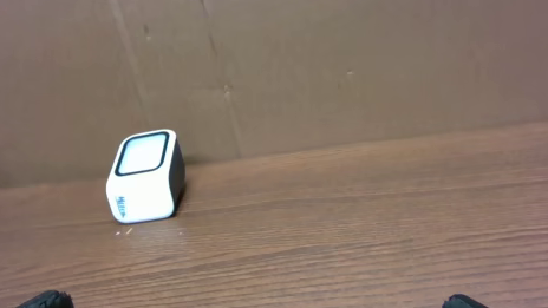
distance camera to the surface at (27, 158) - 0.725 m
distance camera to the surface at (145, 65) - 0.614 m
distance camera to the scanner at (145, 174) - 0.504 m
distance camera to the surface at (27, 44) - 0.626 m
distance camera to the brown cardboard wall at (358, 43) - 0.559 m
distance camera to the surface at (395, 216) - 0.424 m
